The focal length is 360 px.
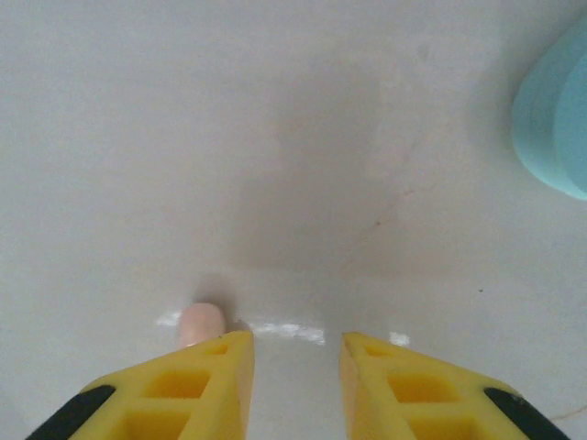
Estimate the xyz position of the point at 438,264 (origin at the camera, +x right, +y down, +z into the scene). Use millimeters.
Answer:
(44, 13, 108)

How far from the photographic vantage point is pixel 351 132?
9.8 centimetres

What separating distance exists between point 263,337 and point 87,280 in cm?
6.1

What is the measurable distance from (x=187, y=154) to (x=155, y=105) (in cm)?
1.6

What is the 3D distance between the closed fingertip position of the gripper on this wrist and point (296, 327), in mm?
24

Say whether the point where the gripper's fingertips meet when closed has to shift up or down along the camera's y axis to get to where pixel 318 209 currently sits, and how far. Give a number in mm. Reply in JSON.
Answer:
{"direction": "up", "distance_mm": 37}

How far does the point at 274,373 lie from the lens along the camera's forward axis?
12.3cm

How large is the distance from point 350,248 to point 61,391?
0.394ft

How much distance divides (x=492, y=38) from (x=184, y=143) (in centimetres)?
8.5

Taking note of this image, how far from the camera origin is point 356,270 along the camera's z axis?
110 mm

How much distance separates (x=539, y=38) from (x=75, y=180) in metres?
0.132

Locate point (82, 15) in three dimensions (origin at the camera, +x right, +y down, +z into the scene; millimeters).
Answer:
(-55, -54, 94)

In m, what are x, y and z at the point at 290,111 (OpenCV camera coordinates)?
(0.000, -0.029, 0.098)

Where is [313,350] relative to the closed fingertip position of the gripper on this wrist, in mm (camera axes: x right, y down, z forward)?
(6, 10, 26)

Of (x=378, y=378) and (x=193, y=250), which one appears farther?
(x=193, y=250)

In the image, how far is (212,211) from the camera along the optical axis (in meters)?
0.108

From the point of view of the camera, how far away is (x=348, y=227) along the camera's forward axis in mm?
106

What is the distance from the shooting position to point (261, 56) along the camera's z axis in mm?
94

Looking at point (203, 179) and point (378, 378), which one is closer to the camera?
point (378, 378)

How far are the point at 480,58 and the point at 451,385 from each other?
78mm

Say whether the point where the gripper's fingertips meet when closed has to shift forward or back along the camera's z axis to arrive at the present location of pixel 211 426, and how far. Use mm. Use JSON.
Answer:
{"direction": "back", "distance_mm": 40}

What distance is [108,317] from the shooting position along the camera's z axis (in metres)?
0.122

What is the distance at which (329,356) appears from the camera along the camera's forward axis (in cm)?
12.0

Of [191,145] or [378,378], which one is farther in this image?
[191,145]

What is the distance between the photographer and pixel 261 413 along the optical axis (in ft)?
0.424
